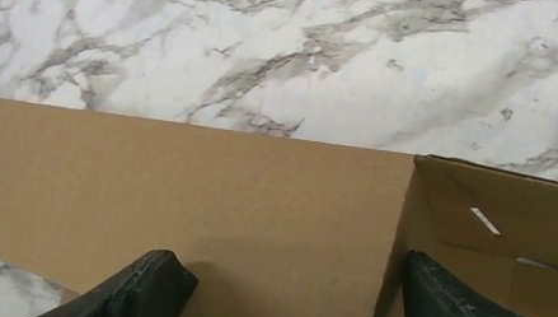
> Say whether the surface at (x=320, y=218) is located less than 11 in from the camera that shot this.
Yes
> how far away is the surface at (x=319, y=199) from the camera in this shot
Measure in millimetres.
It's 145 mm away.
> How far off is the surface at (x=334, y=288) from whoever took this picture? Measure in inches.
Close to 5.3 in.
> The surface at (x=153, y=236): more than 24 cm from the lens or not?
No
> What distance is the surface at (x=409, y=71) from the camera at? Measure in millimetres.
Close to 350 mm.
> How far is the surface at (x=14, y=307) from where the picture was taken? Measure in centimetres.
That's 45.6 cm.
